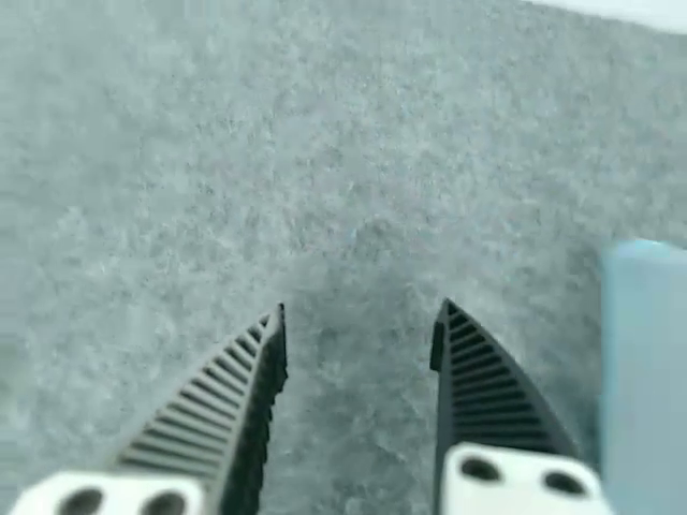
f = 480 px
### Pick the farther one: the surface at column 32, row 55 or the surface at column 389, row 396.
surface at column 32, row 55

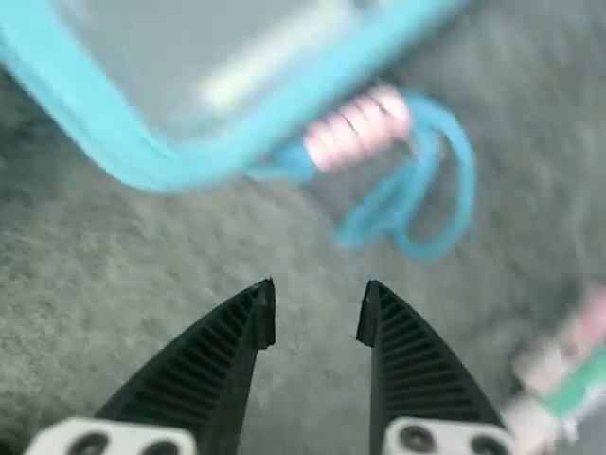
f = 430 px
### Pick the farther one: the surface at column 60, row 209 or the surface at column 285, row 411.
surface at column 285, row 411

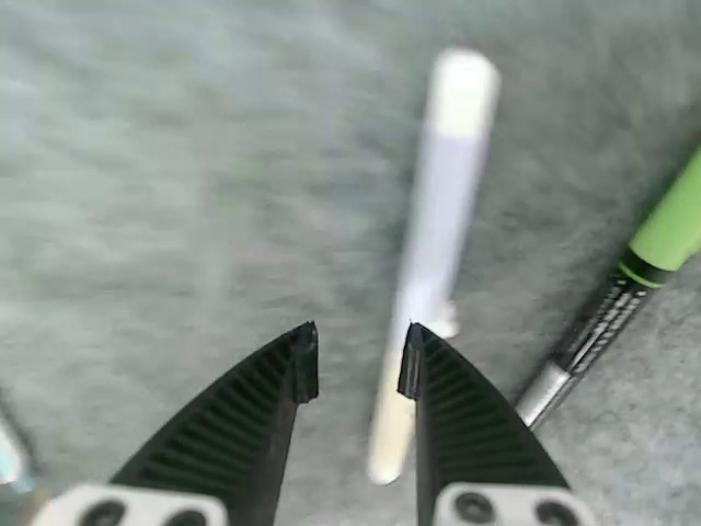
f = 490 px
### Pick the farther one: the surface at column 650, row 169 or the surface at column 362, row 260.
surface at column 362, row 260

